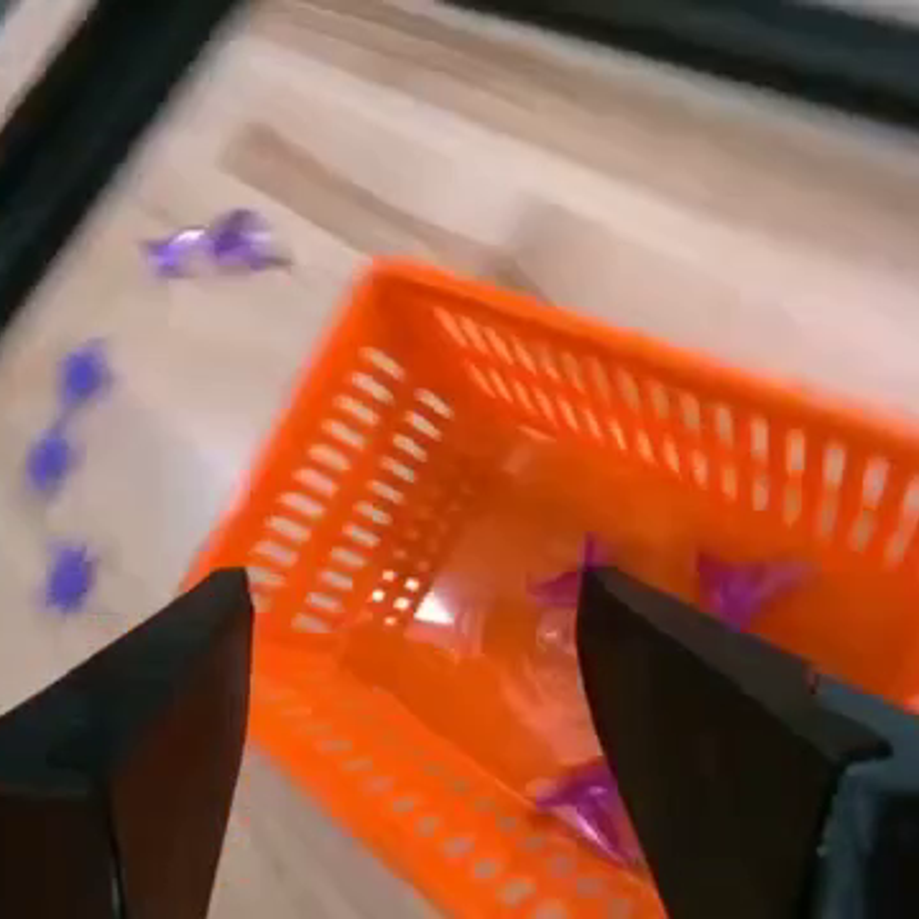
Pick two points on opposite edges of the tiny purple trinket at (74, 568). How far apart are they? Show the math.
Physical size ≈ 2.5 cm
Opposite edges: (62, 611), (81, 545)
Apparent size = √((81 - 62)² + (611 - 545)²) = 69 px
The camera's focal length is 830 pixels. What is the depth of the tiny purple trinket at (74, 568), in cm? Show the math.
Distance = focal length × physical size / apparent size = 830 × 2.5 / 69 = 30.1 cm
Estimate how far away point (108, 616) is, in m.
0.286
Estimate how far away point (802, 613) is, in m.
0.182
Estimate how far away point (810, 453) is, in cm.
15.6
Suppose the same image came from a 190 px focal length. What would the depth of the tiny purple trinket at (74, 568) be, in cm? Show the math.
Distance = focal length × physical size / apparent size = 190 × 2.5 / 69 = 6.9 cm
